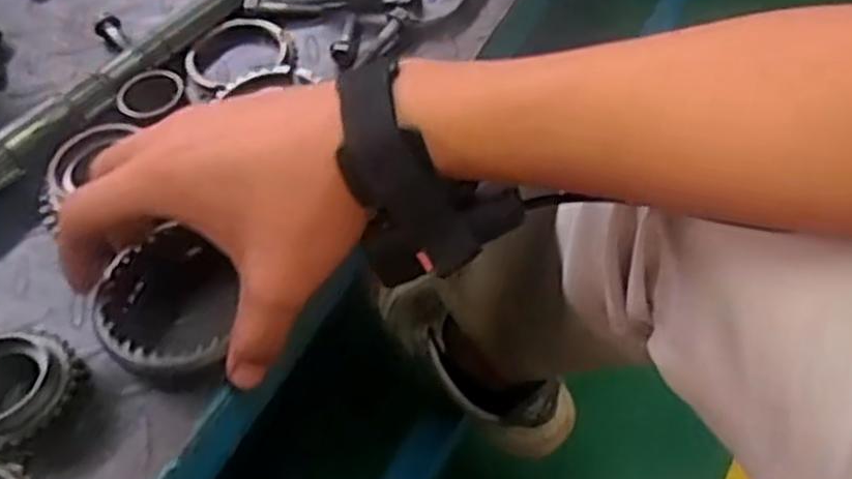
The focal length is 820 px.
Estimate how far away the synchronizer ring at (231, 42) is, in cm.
51.2
